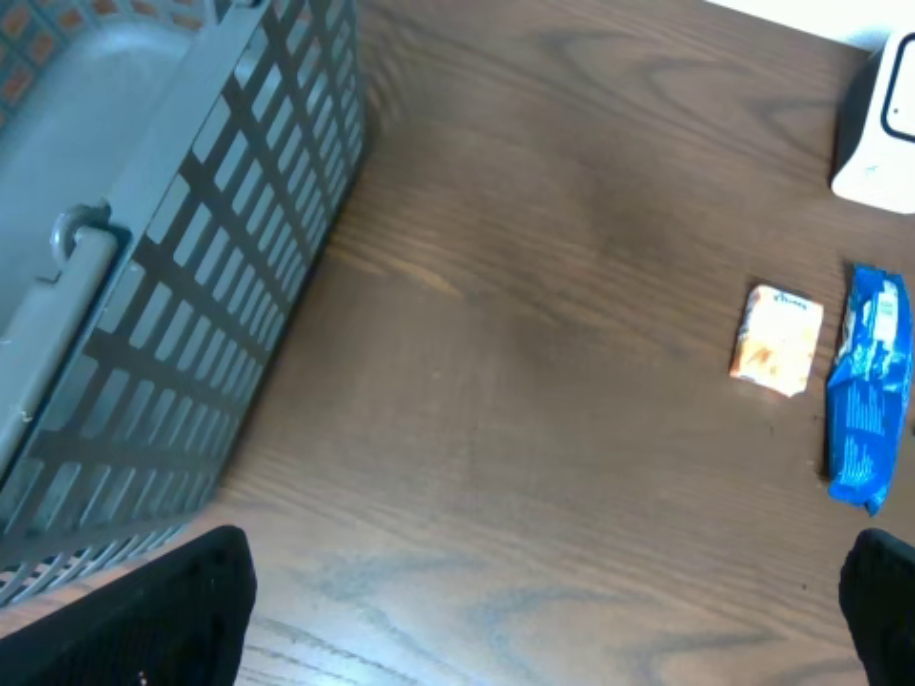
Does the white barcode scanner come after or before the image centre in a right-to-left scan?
Before
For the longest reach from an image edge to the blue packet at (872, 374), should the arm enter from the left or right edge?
Left
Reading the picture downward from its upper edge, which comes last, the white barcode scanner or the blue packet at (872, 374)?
The blue packet
